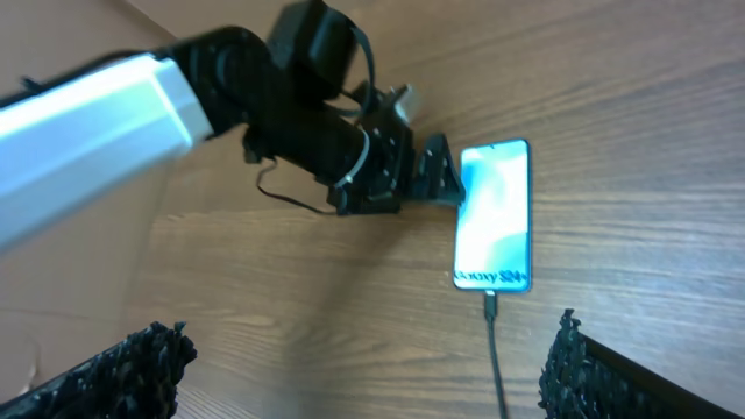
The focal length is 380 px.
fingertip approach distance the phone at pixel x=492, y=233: 26.6 cm
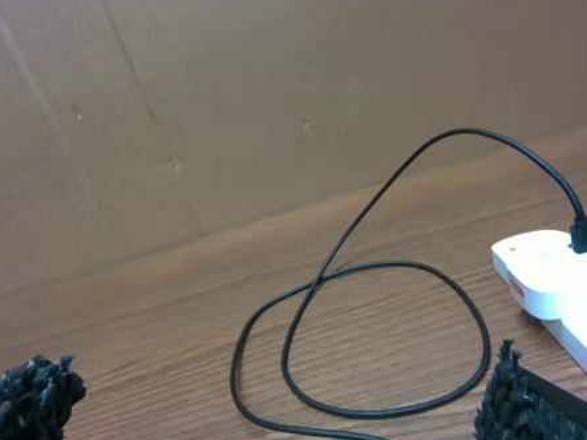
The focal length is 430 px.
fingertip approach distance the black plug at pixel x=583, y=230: 16.7 cm
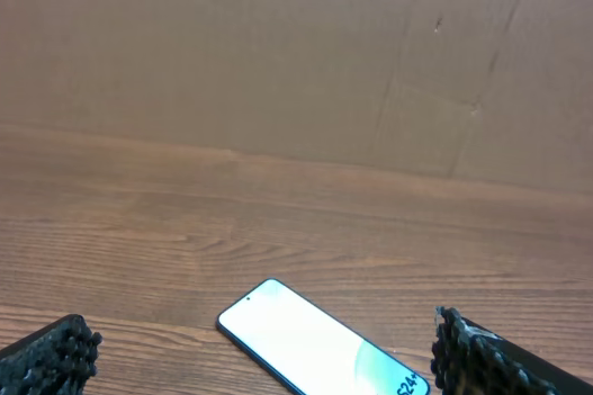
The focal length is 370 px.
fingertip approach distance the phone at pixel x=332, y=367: 11.9 cm
